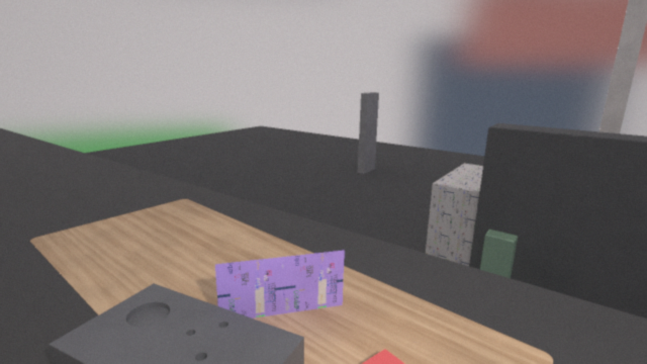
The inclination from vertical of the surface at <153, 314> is 90°.
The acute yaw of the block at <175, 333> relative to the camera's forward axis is 64°.
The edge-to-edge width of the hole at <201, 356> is 8 millimetres.
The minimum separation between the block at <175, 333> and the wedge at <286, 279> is 11 millimetres.
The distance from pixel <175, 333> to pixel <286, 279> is 98 millimetres.
